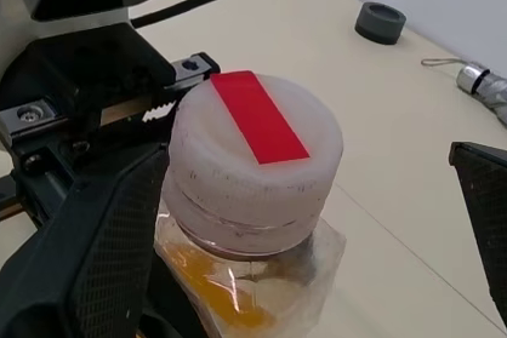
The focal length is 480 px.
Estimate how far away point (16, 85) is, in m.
0.153
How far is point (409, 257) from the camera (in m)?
0.340
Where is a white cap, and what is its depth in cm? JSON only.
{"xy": [258, 196], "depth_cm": 10.0}
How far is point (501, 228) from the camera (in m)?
0.084
